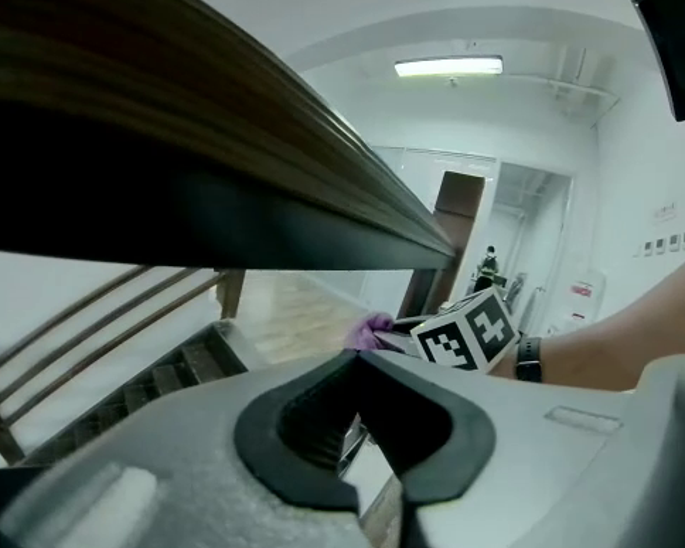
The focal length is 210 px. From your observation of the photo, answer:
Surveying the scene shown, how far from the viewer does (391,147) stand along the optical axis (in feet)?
8.766

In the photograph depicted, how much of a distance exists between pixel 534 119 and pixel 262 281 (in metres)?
3.954

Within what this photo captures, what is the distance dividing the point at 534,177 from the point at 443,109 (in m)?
1.474

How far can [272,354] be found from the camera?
56.07 inches

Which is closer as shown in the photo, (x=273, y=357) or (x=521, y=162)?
(x=273, y=357)

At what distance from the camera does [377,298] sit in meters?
2.931

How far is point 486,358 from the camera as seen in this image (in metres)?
0.173

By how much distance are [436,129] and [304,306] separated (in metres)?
2.798

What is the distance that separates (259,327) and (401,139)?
2.896 metres

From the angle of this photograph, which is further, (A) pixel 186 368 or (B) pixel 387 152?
(B) pixel 387 152

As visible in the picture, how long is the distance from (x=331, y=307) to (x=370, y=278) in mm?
722

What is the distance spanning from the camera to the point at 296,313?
2183 mm

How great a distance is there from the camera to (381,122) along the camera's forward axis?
269.5 cm

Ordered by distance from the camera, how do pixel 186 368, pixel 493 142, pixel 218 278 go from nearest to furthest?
pixel 186 368 → pixel 218 278 → pixel 493 142

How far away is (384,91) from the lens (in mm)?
2574

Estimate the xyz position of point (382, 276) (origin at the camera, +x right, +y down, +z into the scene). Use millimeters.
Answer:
(549, 43, 2891)

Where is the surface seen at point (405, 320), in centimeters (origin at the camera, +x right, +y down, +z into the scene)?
(10.2, 7.8, 34.2)

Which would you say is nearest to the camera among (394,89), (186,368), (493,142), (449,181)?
(449,181)

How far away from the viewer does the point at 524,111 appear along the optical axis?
5.210 ft

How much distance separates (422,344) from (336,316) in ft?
7.405

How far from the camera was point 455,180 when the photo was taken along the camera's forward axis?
2.063 feet

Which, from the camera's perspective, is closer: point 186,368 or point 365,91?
point 186,368

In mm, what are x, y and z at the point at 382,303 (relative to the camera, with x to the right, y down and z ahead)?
(546, 411, 2886)
